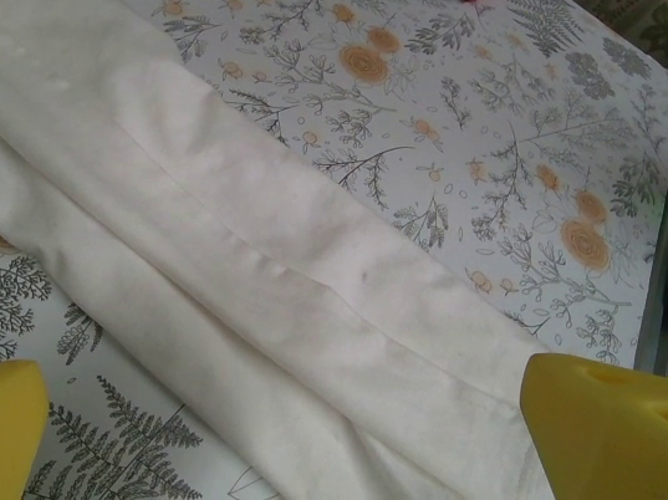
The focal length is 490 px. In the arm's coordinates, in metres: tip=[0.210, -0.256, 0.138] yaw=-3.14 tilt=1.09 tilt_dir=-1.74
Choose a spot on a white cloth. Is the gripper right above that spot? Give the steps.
White cloth: at (332, 351)
Going straight down, the gripper lands at: (185, 461)
Offset right in the image: about 0.058 m
Offset up in the image: about 0.043 m
Image right, in the arm's axes = (cos(yaw), sin(yaw)) = (cos(-3.14), sin(-3.14)) = (-1.000, -0.002)
Image up, in the arm's axes = (-sin(yaw), cos(yaw)) = (0.002, -1.000)
Move = offset right * image right + offset up * image up = 0.058 * (-1.000, -0.002) + 0.043 * (0.002, -1.000) = (-0.058, -0.043) m
Target = tip + move = (0.210, -0.256) + (-0.058, -0.043) = (0.152, -0.299) m
Length of the move = sqrt((-0.058)^2 + (-0.043)^2) = 0.072 m
Lined up (within 0.02 m)? 0.072 >= 0.02, so no
